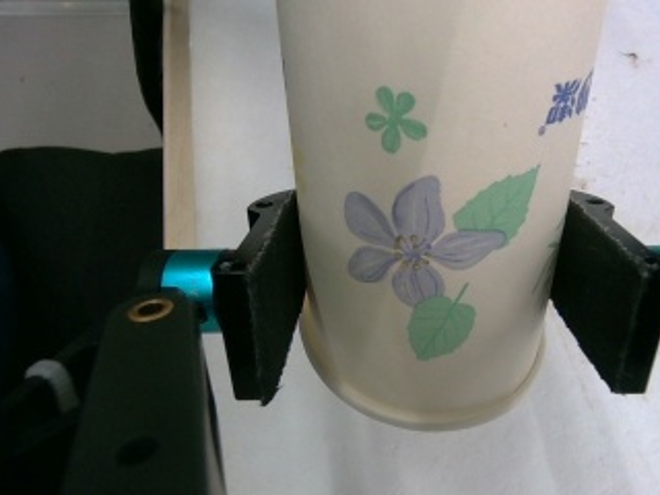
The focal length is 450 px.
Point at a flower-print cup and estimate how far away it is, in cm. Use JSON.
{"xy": [440, 85], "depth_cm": 6.7}
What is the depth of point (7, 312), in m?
0.247
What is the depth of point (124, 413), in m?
0.052
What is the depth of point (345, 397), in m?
0.104
